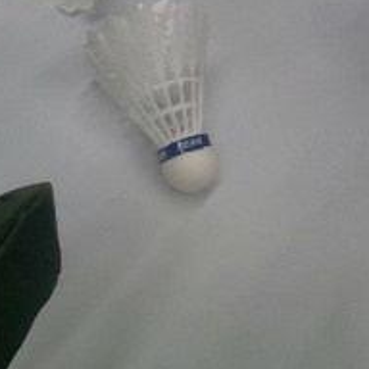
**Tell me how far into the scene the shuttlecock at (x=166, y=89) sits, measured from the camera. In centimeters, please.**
18.3 centimeters.

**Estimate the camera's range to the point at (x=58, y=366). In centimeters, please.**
16.2 centimeters.

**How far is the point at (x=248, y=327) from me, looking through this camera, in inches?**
7.2 inches.

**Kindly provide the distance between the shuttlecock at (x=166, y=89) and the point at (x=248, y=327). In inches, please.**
4.3 inches.

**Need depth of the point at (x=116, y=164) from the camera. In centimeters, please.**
20.3 centimeters.

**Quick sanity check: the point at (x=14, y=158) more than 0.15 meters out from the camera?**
Yes.

